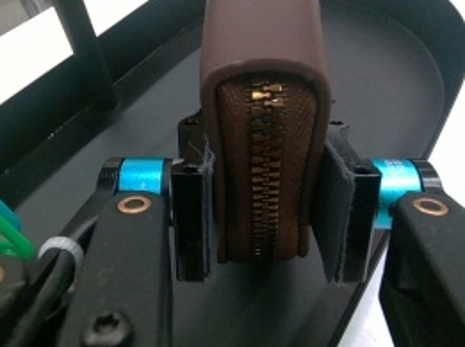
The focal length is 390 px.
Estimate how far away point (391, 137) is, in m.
0.172
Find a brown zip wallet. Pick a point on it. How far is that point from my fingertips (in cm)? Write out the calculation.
Where the fingertips would meet: at (261, 163), depth: about 11.2 cm
Brown zip wallet: at (264, 75), depth: about 7.1 cm
Forward = object depth - fingertip depth = 7.1 - 11.2 = -4.1 cm
Right of the fingertips: about -0.3 cm
Down from the fingertips: about -1.9 cm
Distance = sqrt(forward^2 + right^2 + down^2) = sqrt((-4.1)^2 + (-0.3)^2 + (-1.9)^2) = 4.5 cm
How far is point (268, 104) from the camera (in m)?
0.073
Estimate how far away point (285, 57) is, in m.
0.069
